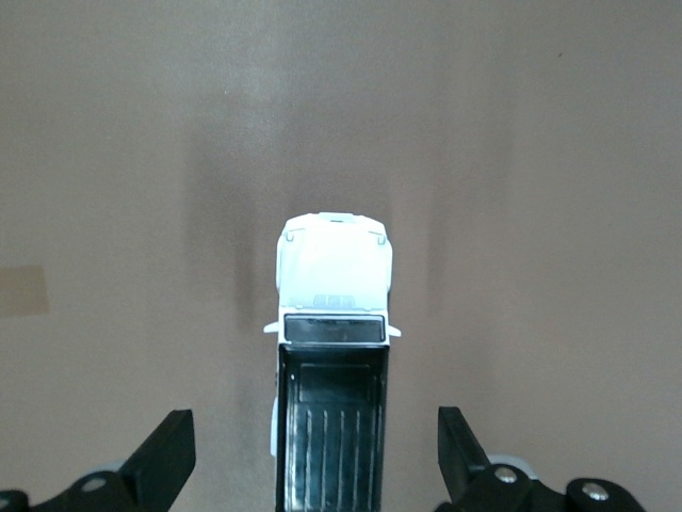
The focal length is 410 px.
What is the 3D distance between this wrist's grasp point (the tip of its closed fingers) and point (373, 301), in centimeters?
5.2

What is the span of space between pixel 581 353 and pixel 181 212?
8.59 inches

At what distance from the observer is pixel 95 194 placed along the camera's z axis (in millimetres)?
194

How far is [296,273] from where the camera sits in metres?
0.177

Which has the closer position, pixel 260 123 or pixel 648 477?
pixel 260 123

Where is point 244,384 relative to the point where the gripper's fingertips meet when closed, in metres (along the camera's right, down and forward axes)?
(-0.040, 0.000, 0.043)

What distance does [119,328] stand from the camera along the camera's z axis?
201 millimetres

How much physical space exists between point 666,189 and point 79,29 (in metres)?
0.299

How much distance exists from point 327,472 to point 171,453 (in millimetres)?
63

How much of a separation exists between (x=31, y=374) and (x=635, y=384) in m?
0.312

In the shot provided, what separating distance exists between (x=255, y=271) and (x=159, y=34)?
0.389 feet

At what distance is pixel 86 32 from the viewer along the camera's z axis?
0.616 feet

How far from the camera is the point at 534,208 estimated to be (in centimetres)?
21.0

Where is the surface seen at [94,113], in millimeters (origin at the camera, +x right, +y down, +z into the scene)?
(-117, -69, 191)

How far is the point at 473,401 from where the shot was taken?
0.712 feet

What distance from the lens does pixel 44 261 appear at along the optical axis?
7.69 inches

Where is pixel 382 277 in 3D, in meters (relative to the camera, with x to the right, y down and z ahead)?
(0.017, 0.008, 0.182)

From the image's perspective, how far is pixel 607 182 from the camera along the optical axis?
0.695 feet

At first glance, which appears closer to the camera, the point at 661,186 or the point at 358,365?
the point at 358,365

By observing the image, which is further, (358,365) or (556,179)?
(556,179)

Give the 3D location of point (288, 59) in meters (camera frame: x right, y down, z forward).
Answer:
(-0.027, -0.096, 0.195)

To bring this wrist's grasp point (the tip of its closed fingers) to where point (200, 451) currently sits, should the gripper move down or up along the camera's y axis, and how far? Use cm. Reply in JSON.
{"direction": "down", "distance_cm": 3.5}

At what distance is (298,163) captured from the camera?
200 mm

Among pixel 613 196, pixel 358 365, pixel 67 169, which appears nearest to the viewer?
pixel 358 365

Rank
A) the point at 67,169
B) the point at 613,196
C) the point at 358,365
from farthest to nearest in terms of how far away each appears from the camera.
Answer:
the point at 613,196, the point at 67,169, the point at 358,365

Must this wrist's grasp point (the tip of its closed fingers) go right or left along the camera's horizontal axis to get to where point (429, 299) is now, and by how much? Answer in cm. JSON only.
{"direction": "right", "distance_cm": 5.4}

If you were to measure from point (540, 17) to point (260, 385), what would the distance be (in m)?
0.230
